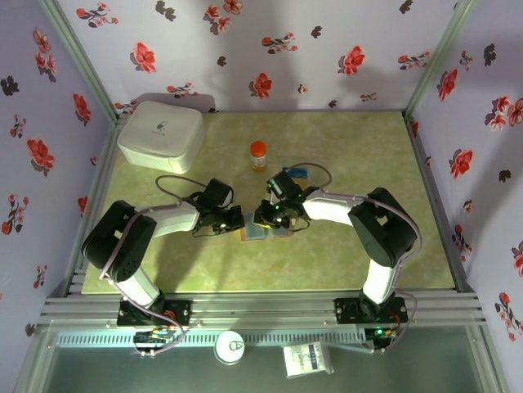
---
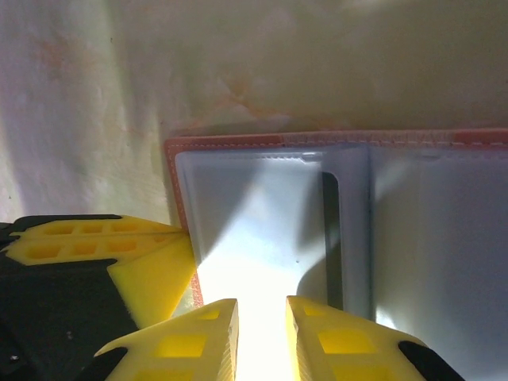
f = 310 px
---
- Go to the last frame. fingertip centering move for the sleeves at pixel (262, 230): right 0.000 meters and up 0.018 meters
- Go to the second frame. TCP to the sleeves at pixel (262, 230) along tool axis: 0.017 meters
